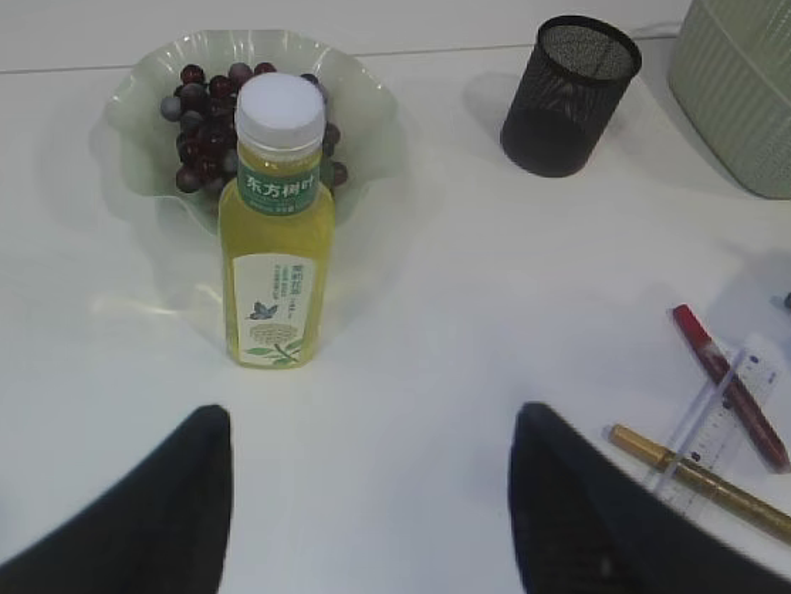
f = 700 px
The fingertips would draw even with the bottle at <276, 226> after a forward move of 23.3 centimeters.
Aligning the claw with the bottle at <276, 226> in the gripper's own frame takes 4.5 centimeters to the left and 3.4 centimeters down.
